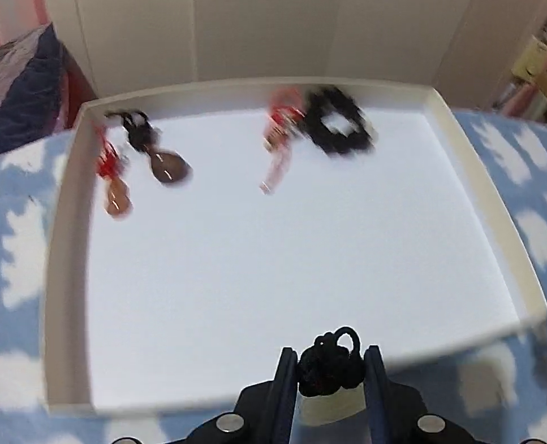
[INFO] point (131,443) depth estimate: 6.3 centimeters
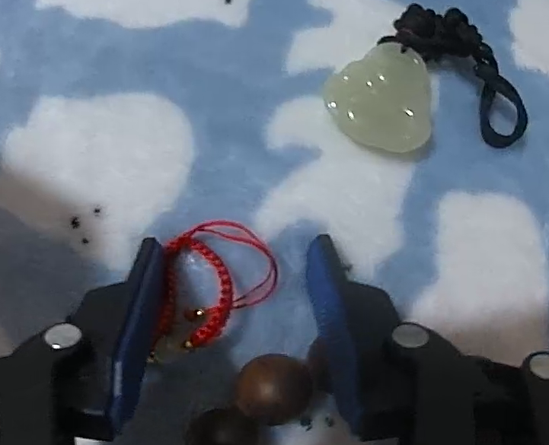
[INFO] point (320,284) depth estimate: 11.3 centimeters
